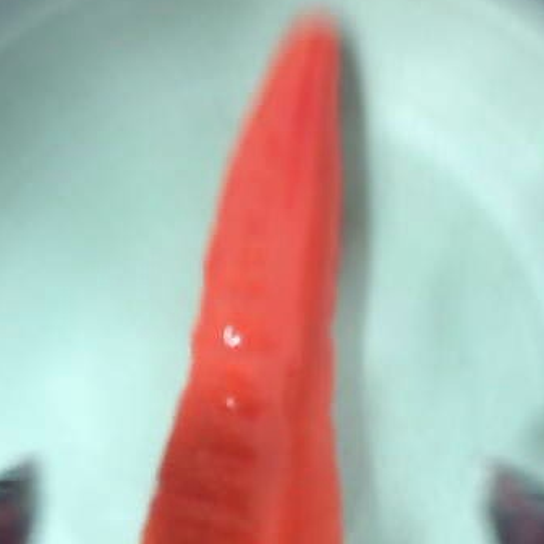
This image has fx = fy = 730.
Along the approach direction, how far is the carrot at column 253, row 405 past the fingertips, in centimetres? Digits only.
0.7
